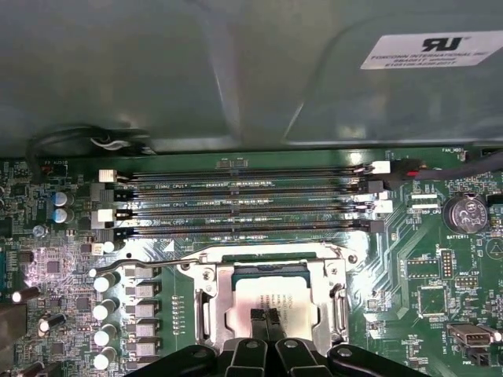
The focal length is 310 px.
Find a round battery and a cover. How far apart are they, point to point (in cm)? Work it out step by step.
Round battery: at (463, 213), depth ≈ 17.2 cm
Cover: at (221, 303), depth ≈ 16.6 cm
Offset in the image plane ≈ 14.3 cm
Depth offset = 17.2 − 16.6 = 0.6 cm
Distance = √(offset in the image plane² + depth offset²) = √(14.3² + 0.6²) = 14.3 cm
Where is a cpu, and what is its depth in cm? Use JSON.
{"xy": [277, 294], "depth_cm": 16.6}
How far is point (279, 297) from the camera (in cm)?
16.6
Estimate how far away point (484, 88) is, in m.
0.097
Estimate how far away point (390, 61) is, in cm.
7.7
